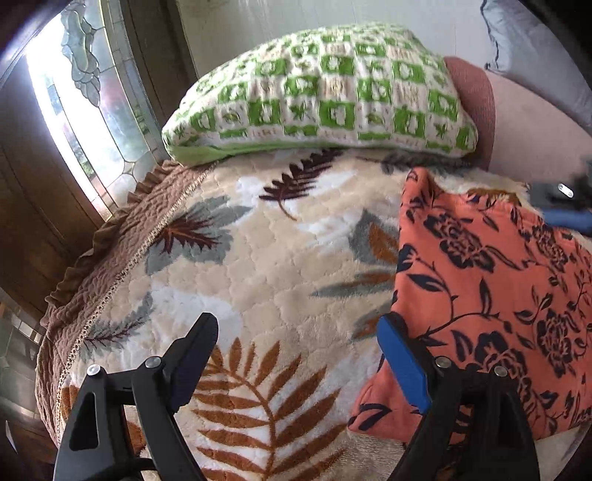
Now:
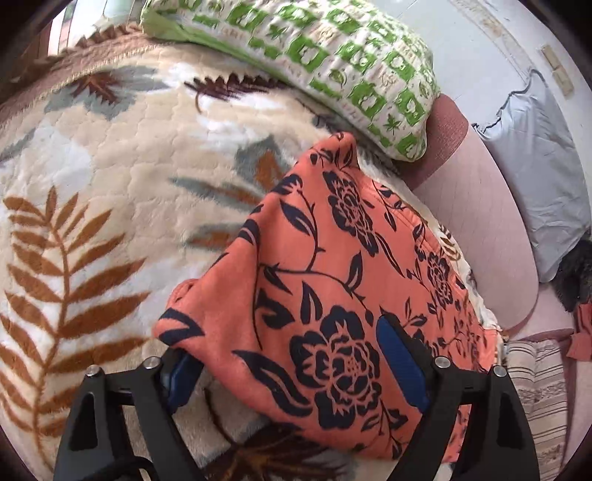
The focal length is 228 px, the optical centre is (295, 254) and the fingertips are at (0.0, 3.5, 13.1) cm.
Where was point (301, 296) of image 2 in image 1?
[454, 342]
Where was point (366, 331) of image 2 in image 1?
[509, 340]
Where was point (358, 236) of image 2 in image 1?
[476, 263]
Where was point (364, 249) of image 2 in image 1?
[484, 271]
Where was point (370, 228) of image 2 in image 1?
[480, 245]
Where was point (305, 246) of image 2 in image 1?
[443, 301]
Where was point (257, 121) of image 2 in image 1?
[345, 201]
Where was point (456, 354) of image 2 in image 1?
[586, 307]
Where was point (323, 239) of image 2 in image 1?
[453, 287]
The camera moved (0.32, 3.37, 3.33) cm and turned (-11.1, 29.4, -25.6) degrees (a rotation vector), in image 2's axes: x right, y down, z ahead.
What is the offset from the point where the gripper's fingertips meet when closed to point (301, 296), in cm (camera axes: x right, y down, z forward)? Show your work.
In image 1: (454, 342)
Lens distortion: too large to triangulate
Depth by eye: about 12.4 cm
Right of the camera = (x - centre x) * depth / focal length = (301 - 295) * 12.4 / 228 = 0.3 cm
Down from the camera = (y - centre y) * depth / focal length = (296 - 254) * 12.4 / 228 = 2.3 cm
From the fingertips = (right, down, depth) - fingertips = (0.3, 2.3, 12.4) - (0.0, 3.5, 13.1) = (0.3, -1.2, -0.7) cm
Between the fingers? maybe
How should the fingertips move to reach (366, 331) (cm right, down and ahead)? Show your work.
In image 1: (509, 340)
Lens distortion: too large to triangulate
Depth by eye: about 14.0 cm
Right of the camera: about 4.8 cm
Down from the camera: about 5.2 cm
From the fingertips = (right, down, depth) - fingertips = (4.8, 5.2, 14.0) - (0.0, 3.5, 13.1) = (4.8, 1.7, 0.9) cm
Between the fingers? no
